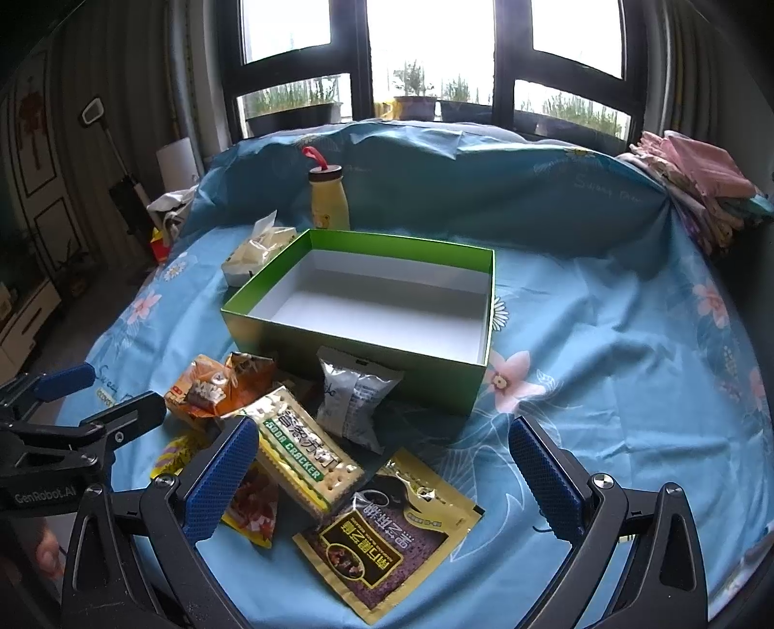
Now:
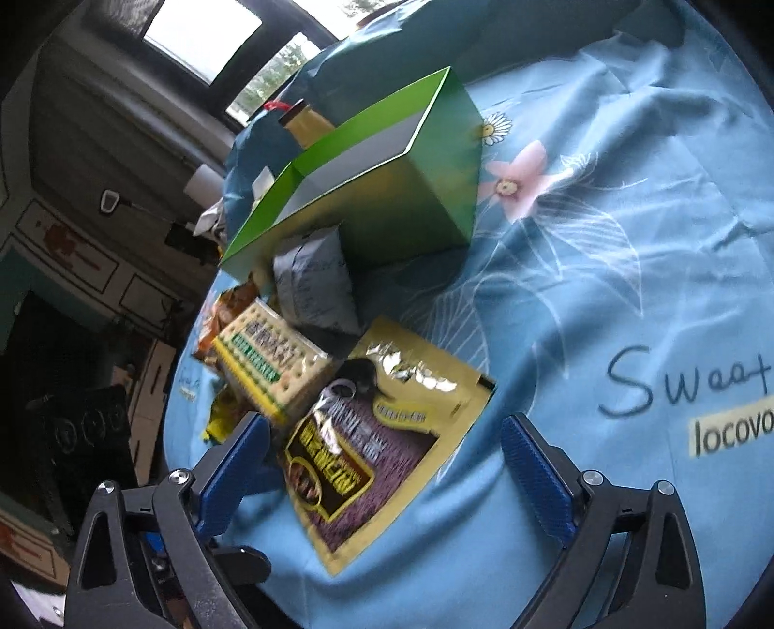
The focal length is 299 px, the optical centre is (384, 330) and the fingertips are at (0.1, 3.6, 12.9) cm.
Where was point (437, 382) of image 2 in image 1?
[448, 505]
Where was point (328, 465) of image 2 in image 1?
[370, 550]
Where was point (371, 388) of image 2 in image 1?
[403, 501]
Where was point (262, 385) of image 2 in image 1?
[308, 481]
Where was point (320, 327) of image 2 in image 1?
[354, 443]
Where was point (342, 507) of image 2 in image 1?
[382, 578]
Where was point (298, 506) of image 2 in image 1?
[332, 578]
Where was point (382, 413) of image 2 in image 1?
[411, 519]
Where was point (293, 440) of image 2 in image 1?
[332, 528]
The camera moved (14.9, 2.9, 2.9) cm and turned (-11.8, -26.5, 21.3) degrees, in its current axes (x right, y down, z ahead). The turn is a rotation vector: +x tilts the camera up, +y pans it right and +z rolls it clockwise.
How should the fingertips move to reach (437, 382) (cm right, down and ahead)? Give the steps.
Same point in image 1: (448, 505)
Lens distortion: too large to triangulate
Estimated depth ≈ 14.0 cm
Right of the camera = (x − centre x) × depth ÷ focal length = (437 − 384) × 14.0 ÷ 299 = 2.5 cm
Down from the camera = (y − centre y) × depth ÷ focal length = (382 − 330) × 14.0 ÷ 299 = 2.4 cm
From the fingertips = (right, down, depth) − fingertips = (2.5, 2.4, 14.0) − (0.1, 3.6, 12.9) = (2.4, -1.2, 1.1) cm
If I closed now, would that point be between the fingertips? maybe
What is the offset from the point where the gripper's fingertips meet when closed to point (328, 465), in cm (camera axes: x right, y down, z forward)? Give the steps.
Same point in image 1: (370, 550)
Lens distortion: large, but it has little effect on this depth
Without the rotation = (370, 550) rotated by (11.8, 26.5, -21.3) degrees = (582, 455)
Parallax in x = 582 − 328 = 254 px
Pixels from centre = 582 − 384 = 198 px
Depth = (focal length × move right − pixels from centre × move ahead) ÷ parallax = (299 × 14.9 − 198 × 2.9) ÷ 254 = (4455.1 − 574.2) ÷ 254 = 3880.9 ÷ 254 = 15.3 cm
Right of the camera ≈ -3.1 cm
Down from the camera ≈ 7.5 cm
From the fingertips = (right, down, depth) − fingertips = (-3.1, 7.5, 15.3) − (0.1, 3.6, 12.9) = (-3.2, 3.9, 2.4) cm
If I closed now, would that point be between the fingertips? no
